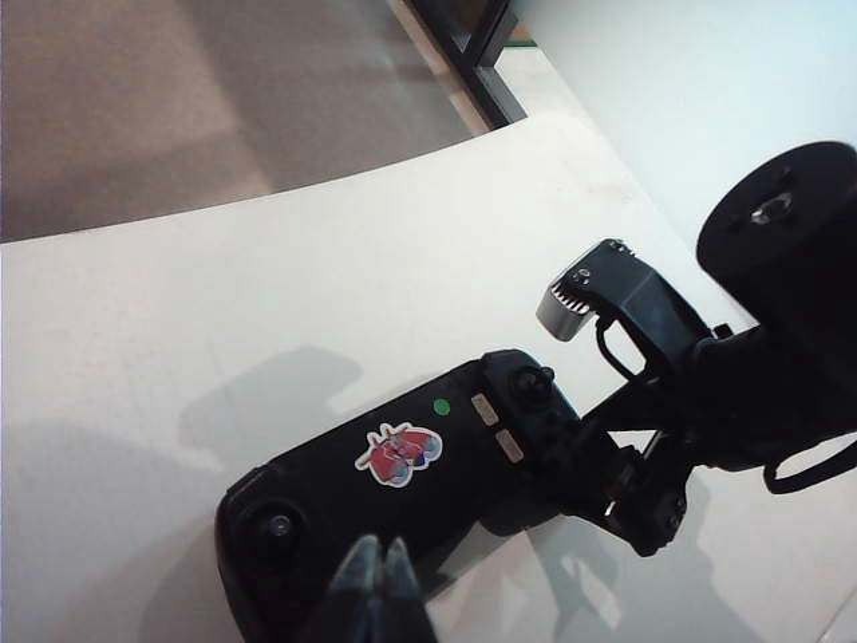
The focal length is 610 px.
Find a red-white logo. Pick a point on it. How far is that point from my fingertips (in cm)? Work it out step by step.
Where the fingertips would meet: pixel (380, 567), depth ~ 9.5 cm
Red-white logo: pixel (398, 454), depth ~ 33.2 cm
Forward = object depth - fingertip depth = 33.2 - 9.5 = 23.7 cm
Right of the fingertips ~ -1.3 cm
Down from the fingertips ~ 3.4 cm
Distance = sqrt(forward**2 + right**2 + down**2) = sqrt(23.7**2 + (-1.3)**2 + 3.4**2) = 24.0 cm
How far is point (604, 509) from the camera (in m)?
0.31
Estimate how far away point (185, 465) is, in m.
0.31
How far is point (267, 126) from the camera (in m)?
1.39
